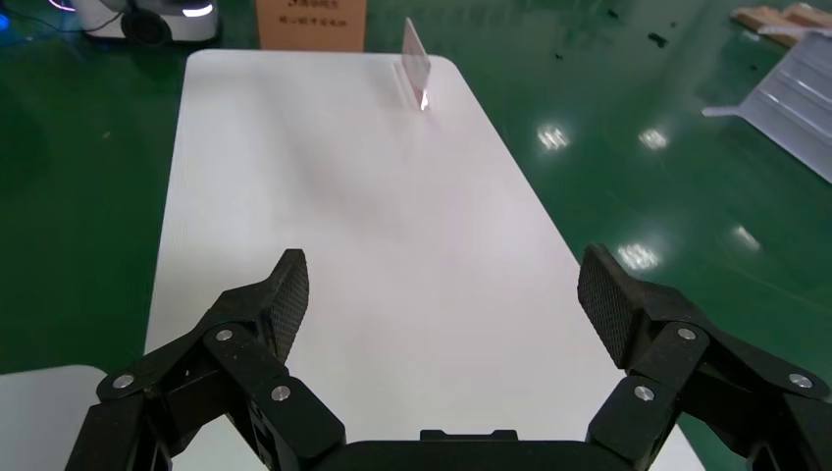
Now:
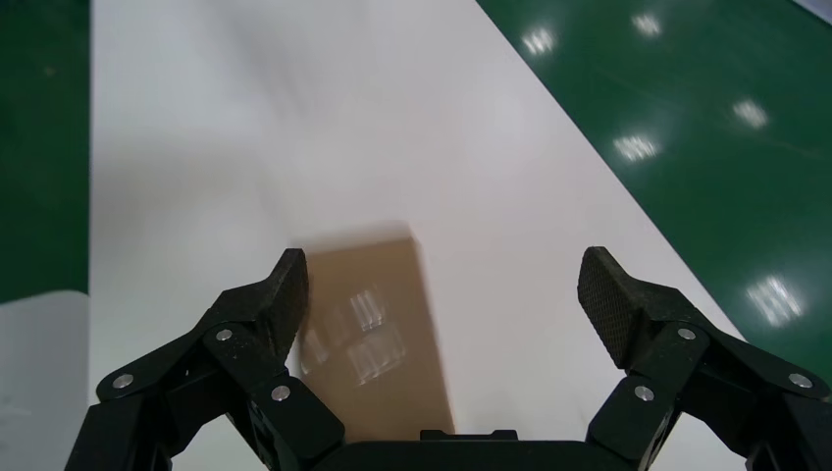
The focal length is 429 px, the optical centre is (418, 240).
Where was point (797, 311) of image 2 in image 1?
hidden
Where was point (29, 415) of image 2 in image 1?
out of view
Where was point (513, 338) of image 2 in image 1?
out of view
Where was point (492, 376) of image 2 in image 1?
out of view
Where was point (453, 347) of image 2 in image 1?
out of view
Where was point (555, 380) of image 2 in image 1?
out of view
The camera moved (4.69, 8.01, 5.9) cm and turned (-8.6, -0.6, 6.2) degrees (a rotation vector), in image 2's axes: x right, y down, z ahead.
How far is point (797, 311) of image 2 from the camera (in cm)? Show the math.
Same point in image 1: hidden, so can't triangulate
Estimated depth: about 110.2 cm
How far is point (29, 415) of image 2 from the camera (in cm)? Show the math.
Same point in image 1: out of view, so can't triangulate
Estimated depth: about 65.8 cm
